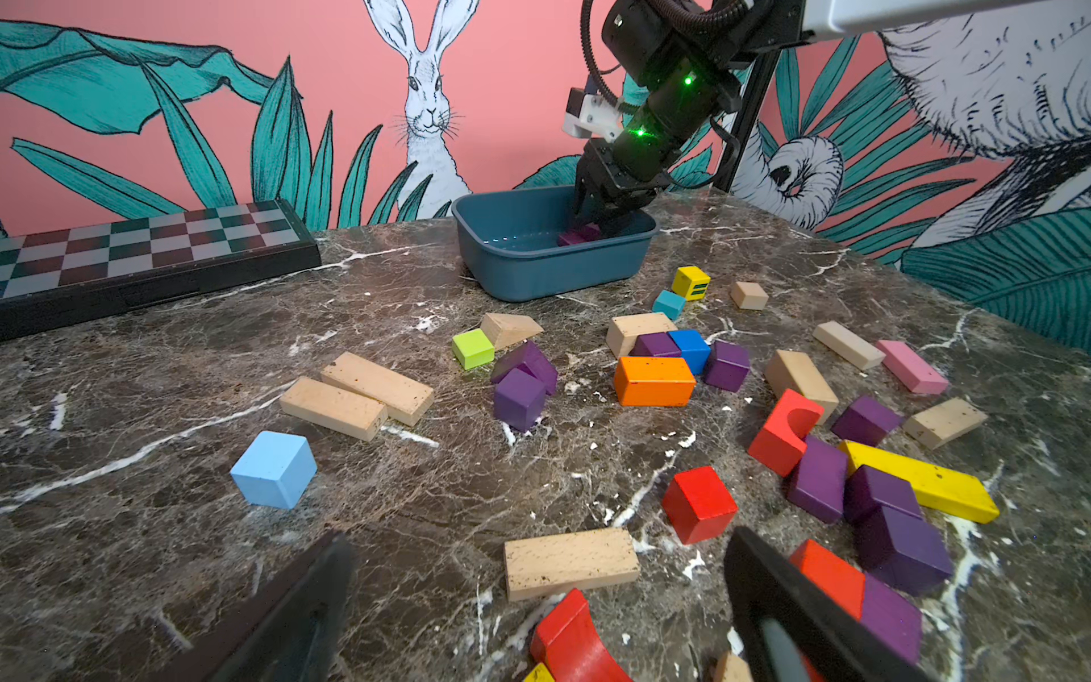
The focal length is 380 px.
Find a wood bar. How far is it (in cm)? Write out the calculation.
Position in the image: (570, 561)
Edge pixels: (505, 572), (634, 552)
Apparent span = sqrt((634 - 505)**2 + (572 - 552)**2) = 131 px
Actual span ~ 7.4 cm
Distance = focal length * actual span / apparent span = 380 * 7.4 / 131 = 21.5 cm
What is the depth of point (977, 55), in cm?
52.2
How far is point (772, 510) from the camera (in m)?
0.265
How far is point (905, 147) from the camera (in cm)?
60.5
